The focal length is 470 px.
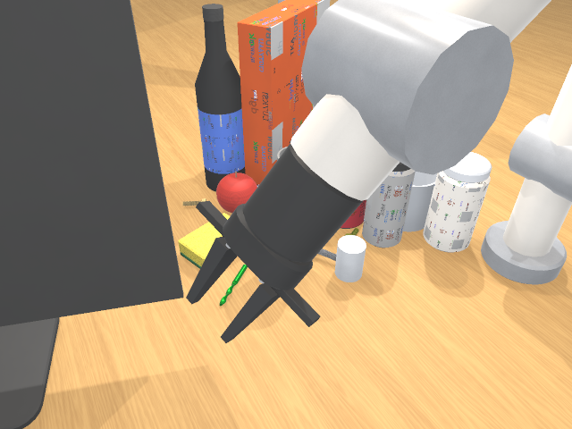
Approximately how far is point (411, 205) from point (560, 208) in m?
0.197

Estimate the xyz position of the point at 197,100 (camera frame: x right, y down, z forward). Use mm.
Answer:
(-139, -180, 743)

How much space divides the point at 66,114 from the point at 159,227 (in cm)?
13.8

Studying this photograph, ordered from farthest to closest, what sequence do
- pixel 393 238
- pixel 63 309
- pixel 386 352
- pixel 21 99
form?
pixel 393 238, pixel 386 352, pixel 63 309, pixel 21 99

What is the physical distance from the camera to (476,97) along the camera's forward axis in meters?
0.257

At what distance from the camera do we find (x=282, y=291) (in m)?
0.326

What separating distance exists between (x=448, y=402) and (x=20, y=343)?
0.501 metres

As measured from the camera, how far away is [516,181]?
0.864 metres

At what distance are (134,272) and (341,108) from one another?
1.054 ft

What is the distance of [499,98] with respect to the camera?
271 mm

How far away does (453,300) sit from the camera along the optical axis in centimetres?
63.3

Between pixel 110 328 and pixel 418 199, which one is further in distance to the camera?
pixel 418 199

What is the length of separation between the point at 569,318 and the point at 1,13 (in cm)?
69.2

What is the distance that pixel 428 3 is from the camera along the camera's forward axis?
0.264m

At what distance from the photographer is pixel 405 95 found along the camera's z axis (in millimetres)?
232

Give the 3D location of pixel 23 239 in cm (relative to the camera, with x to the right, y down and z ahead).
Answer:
(-24.7, 2.4, 44.2)

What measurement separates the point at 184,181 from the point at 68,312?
388 mm

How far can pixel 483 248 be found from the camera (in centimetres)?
69.3

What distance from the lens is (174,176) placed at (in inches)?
34.25

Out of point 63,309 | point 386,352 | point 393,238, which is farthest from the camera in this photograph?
point 393,238

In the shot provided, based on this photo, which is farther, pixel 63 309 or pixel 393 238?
pixel 393 238

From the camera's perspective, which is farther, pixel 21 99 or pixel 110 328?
pixel 110 328

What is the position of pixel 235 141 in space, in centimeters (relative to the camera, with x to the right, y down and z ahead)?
(-8.3, -12.0, 77.6)
